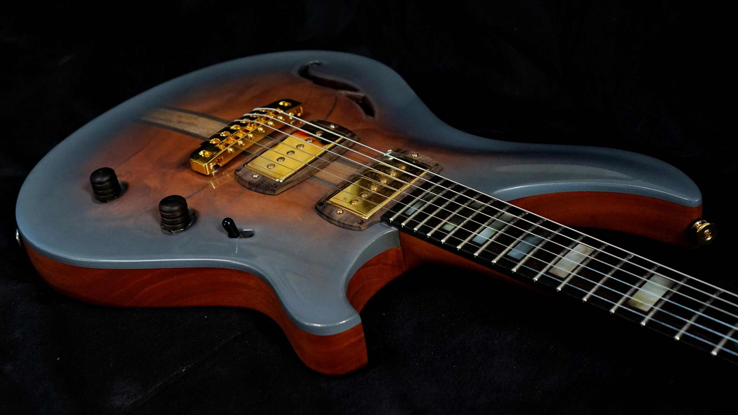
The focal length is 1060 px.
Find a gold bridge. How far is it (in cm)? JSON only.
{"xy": [243, 135], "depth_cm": 61.1}
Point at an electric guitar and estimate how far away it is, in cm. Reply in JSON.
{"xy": [347, 205], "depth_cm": 55.3}
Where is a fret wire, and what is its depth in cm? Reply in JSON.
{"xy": [483, 226], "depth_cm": 53.1}
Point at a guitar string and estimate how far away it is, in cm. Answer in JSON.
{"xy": [528, 222], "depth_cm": 53.0}
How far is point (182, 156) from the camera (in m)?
0.61
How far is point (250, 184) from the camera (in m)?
0.58
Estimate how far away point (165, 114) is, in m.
0.65
